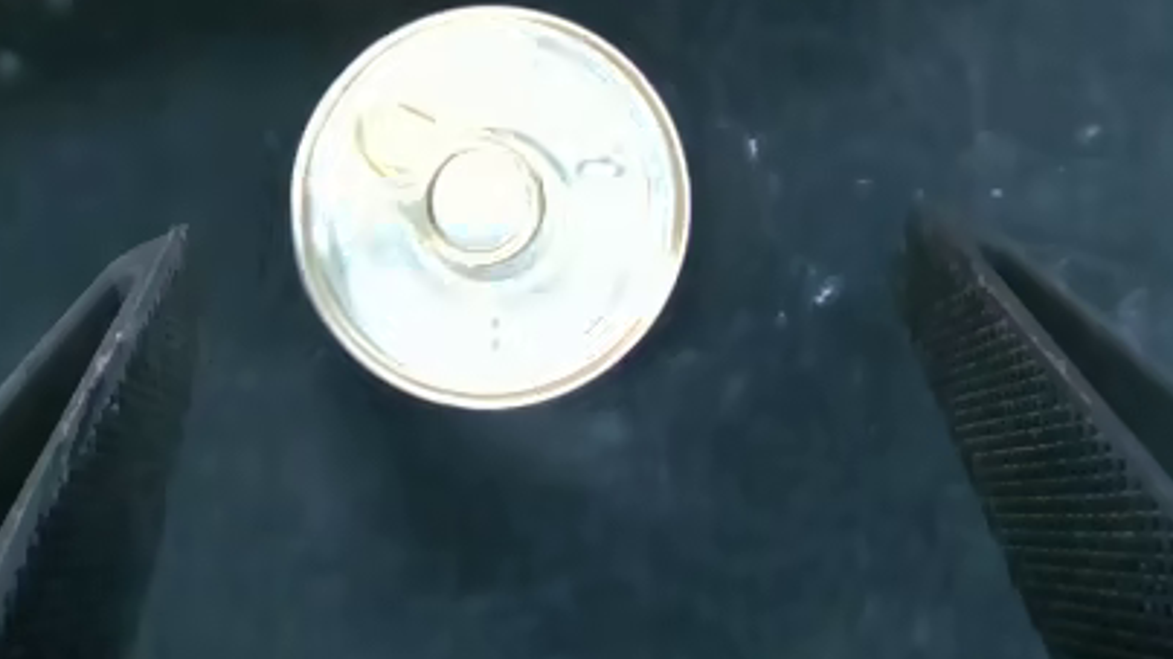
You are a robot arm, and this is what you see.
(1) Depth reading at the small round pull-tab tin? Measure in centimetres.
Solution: Maybe 15.3 cm.
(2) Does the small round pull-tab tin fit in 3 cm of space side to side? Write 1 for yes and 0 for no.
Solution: 0
